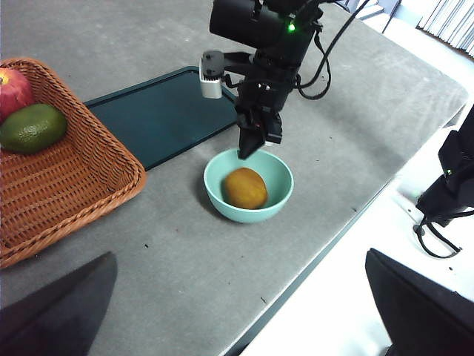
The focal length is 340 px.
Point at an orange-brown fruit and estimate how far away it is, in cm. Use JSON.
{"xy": [245, 188], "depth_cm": 45.6}
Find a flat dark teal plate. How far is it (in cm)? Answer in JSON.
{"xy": [160, 115], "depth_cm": 56.3}
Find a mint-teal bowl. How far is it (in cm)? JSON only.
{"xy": [212, 185], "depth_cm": 46.2}
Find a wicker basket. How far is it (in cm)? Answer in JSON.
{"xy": [52, 185], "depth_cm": 43.0}
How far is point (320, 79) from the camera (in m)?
0.753
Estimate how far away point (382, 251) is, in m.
0.494
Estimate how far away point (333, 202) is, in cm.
53.3
